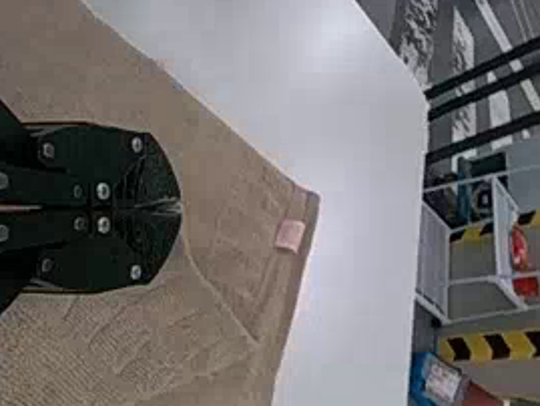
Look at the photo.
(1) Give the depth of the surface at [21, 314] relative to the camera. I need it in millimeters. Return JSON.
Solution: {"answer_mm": 226}
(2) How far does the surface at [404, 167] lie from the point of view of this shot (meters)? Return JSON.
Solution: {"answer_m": 0.574}
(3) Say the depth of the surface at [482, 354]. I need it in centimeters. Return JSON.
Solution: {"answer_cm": 191.1}
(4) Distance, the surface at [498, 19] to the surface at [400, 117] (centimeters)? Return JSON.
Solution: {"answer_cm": 580.3}
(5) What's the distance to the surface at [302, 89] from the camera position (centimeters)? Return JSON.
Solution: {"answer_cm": 46.2}
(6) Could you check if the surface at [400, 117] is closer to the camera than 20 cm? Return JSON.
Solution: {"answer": false}
